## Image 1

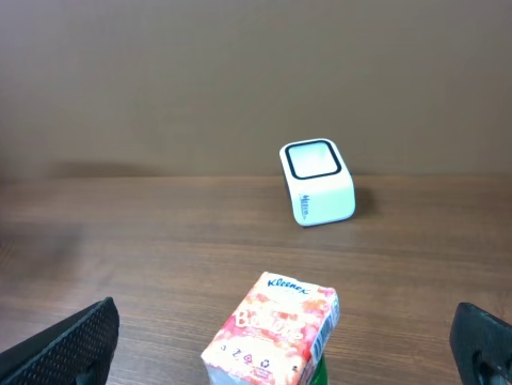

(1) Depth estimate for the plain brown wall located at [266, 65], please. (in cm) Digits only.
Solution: 58.2
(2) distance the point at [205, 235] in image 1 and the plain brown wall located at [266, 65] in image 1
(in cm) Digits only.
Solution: 30.0
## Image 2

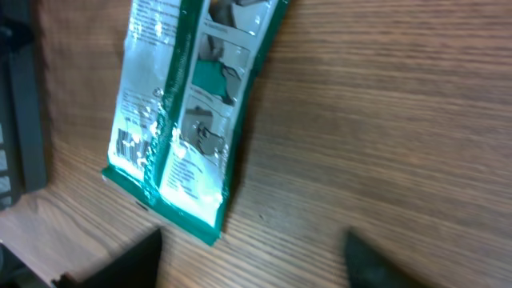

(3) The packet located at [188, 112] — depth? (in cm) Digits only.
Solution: 20.5
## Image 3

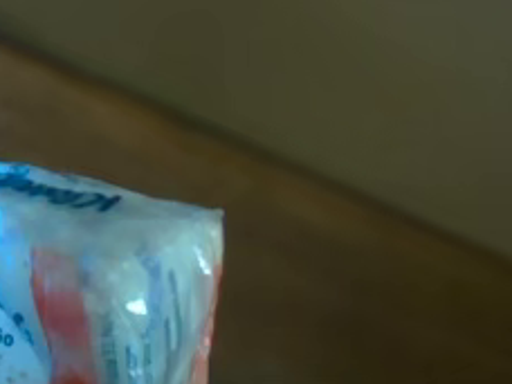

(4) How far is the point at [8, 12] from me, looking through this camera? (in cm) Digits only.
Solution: 25.3
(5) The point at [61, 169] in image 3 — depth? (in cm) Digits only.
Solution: 26.6
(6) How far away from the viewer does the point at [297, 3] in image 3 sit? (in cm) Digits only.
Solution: 25.0
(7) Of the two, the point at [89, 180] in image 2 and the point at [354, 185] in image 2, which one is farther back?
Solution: point at [89, 180] in image 2
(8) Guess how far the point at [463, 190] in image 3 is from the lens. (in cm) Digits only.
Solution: 38.4
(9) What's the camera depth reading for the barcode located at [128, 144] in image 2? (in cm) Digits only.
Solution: 23.4
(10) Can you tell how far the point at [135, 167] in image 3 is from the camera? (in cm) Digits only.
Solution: 29.3
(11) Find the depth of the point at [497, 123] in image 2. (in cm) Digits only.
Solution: 12.2
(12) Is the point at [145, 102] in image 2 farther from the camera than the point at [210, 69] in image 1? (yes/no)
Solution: no
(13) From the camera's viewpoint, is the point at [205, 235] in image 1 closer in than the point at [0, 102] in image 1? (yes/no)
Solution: yes
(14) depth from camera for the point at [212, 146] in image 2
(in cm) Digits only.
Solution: 19.5
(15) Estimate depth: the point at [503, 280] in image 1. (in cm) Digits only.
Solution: 33.0
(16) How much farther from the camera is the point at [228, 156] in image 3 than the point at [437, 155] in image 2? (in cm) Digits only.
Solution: 19.4
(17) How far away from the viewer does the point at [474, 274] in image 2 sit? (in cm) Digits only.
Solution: 13.8
